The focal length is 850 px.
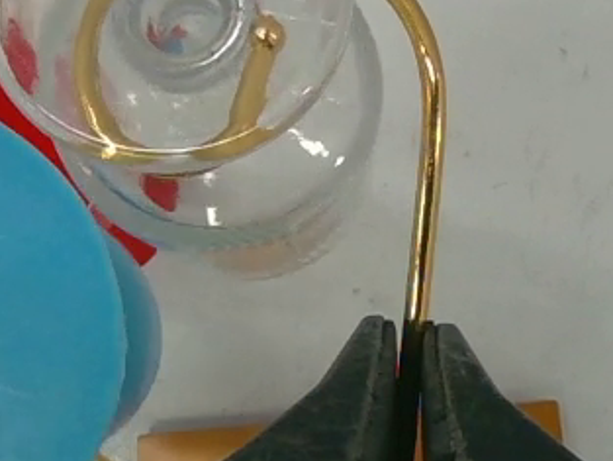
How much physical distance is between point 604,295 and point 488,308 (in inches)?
2.58

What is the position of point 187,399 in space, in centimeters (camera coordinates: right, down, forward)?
(-6.0, 8.6, 44.9)

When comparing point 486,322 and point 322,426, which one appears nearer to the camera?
point 322,426

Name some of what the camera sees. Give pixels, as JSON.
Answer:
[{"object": "gold wire", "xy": [425, 208]}, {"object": "clear glass", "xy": [167, 34]}]

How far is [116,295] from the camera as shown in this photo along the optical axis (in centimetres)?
12.5

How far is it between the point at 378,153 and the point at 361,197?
0.025m

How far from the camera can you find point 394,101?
18.14 inches

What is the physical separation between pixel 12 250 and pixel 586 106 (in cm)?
39.5

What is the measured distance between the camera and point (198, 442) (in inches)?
16.96

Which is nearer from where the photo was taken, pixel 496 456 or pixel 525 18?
pixel 496 456

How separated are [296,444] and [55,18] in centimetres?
7.1

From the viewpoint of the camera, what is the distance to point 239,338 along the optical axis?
0.452m

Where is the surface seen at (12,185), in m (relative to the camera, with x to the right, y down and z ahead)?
(-0.040, -0.006, 0.125)

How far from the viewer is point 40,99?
0.405 ft

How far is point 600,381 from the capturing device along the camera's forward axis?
0.448 meters

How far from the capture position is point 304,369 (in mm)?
450

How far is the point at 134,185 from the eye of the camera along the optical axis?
0.426 ft

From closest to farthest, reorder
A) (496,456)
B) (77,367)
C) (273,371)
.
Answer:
1. (496,456)
2. (77,367)
3. (273,371)
